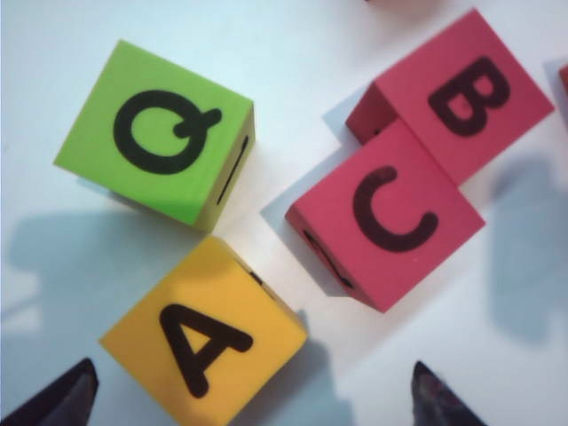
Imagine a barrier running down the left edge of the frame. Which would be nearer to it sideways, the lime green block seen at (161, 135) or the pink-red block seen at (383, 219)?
The lime green block.
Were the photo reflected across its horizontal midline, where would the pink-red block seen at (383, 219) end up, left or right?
Right.
